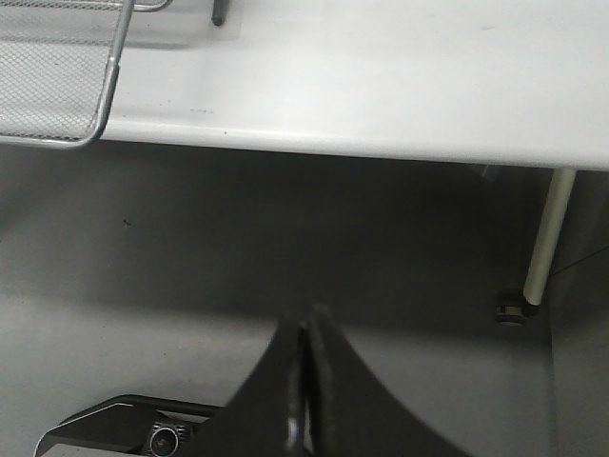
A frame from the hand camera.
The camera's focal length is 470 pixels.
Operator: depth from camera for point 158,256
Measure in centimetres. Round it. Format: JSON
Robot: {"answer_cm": 116}
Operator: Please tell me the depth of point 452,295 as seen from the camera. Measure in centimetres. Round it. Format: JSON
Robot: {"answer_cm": 110}
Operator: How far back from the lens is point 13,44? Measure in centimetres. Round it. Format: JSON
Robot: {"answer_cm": 44}
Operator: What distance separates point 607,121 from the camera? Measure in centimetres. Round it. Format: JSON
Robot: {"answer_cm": 39}
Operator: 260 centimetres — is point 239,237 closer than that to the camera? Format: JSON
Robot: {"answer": true}
